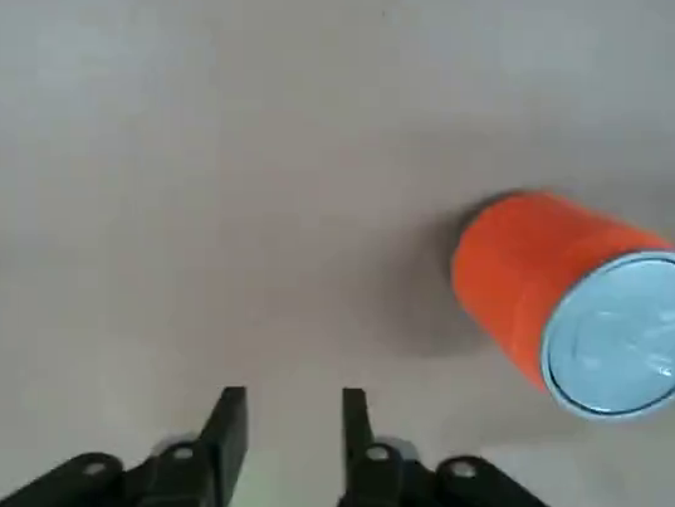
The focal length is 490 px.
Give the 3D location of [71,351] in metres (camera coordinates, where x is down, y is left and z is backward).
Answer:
(0.119, 0.323, -0.577)

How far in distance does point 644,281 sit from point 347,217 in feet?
0.975

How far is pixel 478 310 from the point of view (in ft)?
1.749

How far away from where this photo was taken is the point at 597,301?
409 mm

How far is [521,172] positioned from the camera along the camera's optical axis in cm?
57.5

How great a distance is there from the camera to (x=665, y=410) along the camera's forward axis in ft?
2.346

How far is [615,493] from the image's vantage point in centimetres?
75.9

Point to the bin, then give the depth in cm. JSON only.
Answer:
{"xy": [558, 300], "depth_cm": 40.6}

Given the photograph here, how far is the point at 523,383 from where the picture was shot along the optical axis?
0.671 meters

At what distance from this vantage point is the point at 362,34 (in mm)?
505

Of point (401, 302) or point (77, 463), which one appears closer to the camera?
point (77, 463)

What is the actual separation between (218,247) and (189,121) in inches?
5.61

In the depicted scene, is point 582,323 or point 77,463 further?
point 582,323

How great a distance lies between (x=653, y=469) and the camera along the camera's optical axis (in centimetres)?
75.1

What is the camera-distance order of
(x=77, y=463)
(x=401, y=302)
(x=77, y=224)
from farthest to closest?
(x=401, y=302) → (x=77, y=224) → (x=77, y=463)

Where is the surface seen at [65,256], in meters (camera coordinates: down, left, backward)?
(0.003, 0.308, -0.540)

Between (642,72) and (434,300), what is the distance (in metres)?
0.348

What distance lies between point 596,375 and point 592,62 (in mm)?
340
